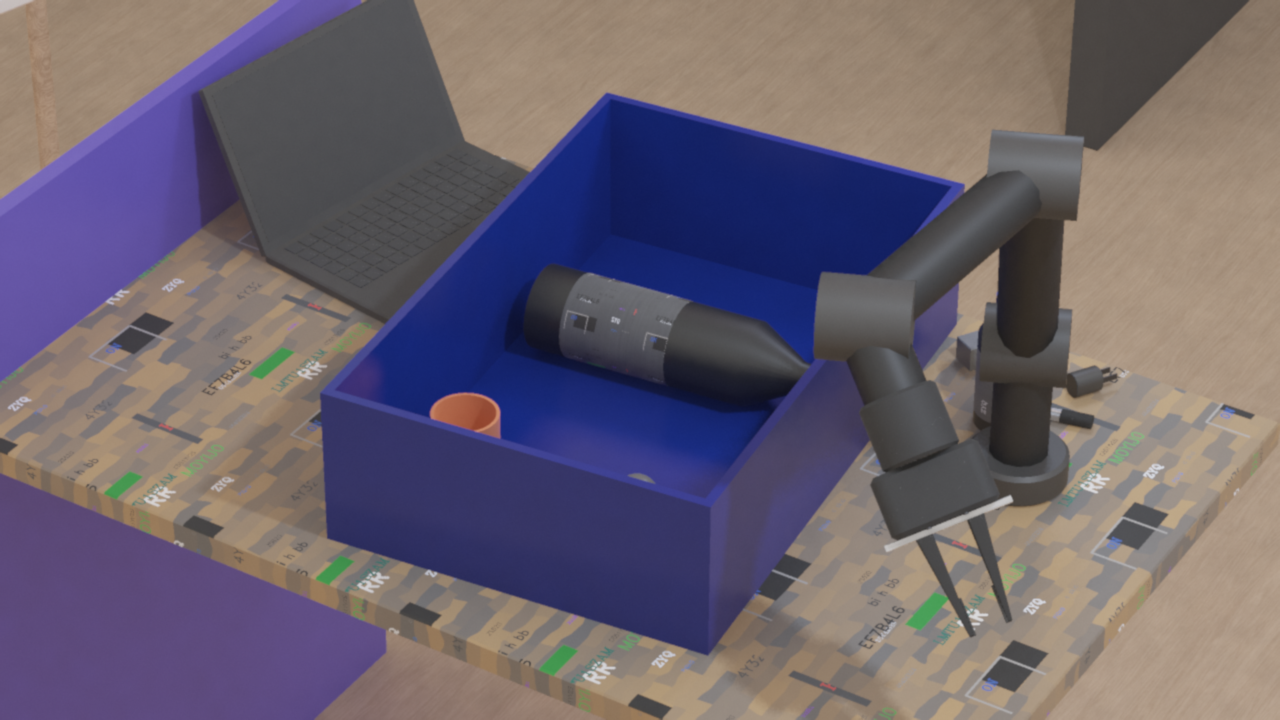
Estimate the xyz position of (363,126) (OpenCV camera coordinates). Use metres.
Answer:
(-0.294, -0.249, 4.391)

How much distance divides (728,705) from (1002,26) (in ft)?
8.895

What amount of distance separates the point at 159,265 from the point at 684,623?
83.4cm

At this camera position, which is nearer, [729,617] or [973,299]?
[729,617]

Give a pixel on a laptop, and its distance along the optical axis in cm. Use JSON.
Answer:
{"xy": [355, 157], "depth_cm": 438.3}

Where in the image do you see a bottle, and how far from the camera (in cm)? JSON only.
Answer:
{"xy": [659, 337], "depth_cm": 406.8}

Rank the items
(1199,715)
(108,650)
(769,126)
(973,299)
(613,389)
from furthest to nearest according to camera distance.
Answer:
(769,126) → (973,299) → (1199,715) → (108,650) → (613,389)

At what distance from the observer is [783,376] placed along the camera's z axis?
404.4 cm

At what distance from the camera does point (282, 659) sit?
4800 millimetres

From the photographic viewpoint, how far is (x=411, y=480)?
12.560ft

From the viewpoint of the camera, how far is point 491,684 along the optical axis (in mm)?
4966

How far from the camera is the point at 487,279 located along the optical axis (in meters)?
4.084

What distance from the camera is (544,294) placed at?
4116mm

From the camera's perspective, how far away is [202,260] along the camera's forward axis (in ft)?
14.144

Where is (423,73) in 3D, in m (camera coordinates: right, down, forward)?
(-0.234, -0.309, 4.449)

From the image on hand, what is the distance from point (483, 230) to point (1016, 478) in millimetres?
577

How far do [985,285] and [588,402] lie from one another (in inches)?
65.85

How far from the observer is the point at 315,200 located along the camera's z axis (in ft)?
14.255

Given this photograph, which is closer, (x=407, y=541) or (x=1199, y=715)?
(x=407, y=541)
